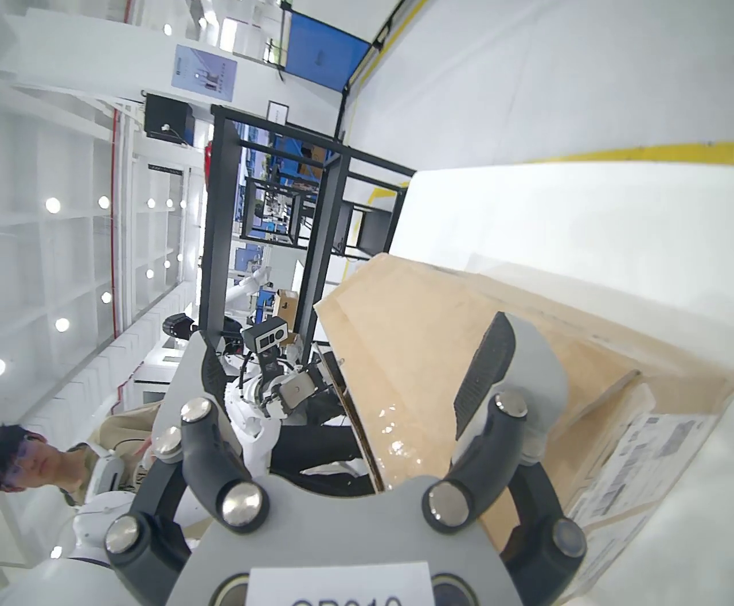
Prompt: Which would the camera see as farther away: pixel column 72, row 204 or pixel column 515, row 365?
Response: pixel column 72, row 204

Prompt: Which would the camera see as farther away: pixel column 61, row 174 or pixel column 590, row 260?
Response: pixel column 61, row 174

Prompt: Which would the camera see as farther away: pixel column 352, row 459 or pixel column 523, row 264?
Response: pixel column 352, row 459

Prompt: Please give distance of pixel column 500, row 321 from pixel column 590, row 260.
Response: about 10.1 in

